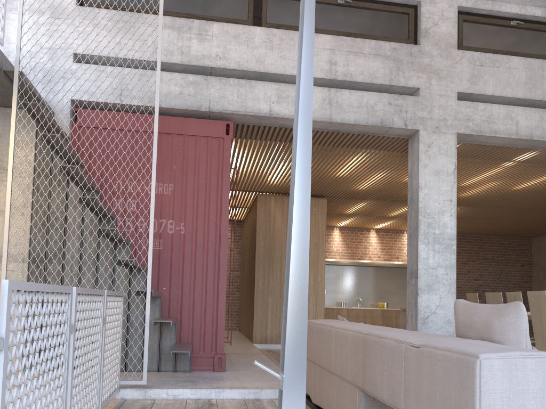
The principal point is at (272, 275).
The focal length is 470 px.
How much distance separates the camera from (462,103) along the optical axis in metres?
6.20

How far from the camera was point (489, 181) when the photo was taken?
27.8 ft

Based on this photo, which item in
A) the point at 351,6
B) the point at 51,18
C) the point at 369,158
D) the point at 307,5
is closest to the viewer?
the point at 307,5

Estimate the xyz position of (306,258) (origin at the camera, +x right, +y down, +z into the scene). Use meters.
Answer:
(0.13, -0.06, 1.85)

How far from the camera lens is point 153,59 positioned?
5.63m

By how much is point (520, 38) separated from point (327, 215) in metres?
6.36

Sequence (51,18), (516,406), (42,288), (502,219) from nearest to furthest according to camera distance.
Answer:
(516,406) < (42,288) < (51,18) < (502,219)

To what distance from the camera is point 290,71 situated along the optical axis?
587cm

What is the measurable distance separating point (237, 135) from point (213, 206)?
4.38 feet

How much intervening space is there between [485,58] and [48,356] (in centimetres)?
651

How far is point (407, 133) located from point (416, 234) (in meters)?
1.38

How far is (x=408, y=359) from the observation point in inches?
89.0

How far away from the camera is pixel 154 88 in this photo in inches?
221

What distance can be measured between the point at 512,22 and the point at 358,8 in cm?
220

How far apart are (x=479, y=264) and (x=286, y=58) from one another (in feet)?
36.5

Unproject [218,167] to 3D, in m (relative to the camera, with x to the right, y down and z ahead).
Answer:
(-0.68, -1.33, 5.79)

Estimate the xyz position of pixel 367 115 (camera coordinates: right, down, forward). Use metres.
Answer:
(1.21, -2.04, 5.99)

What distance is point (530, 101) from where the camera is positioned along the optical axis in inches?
254

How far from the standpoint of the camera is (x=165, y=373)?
538 centimetres

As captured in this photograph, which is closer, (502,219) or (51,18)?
(51,18)

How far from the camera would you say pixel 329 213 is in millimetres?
11874

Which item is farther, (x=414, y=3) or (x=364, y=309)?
(x=364, y=309)

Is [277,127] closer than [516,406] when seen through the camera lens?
No
